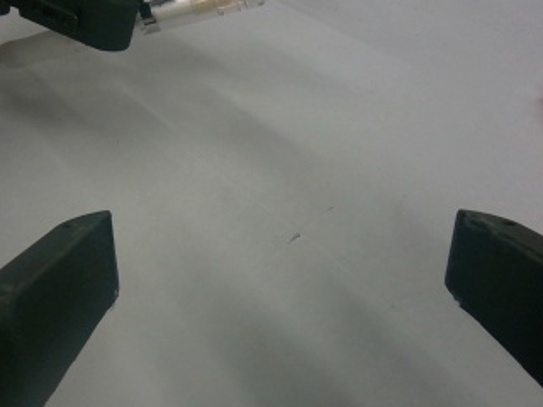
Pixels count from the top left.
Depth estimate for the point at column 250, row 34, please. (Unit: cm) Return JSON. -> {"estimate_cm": 20.1}
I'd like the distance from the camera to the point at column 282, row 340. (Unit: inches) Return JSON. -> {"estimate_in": 5.0}
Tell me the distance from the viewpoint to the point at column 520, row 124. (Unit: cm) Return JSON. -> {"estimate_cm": 16.1}
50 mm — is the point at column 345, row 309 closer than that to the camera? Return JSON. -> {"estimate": false}
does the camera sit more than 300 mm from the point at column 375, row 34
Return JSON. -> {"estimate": false}
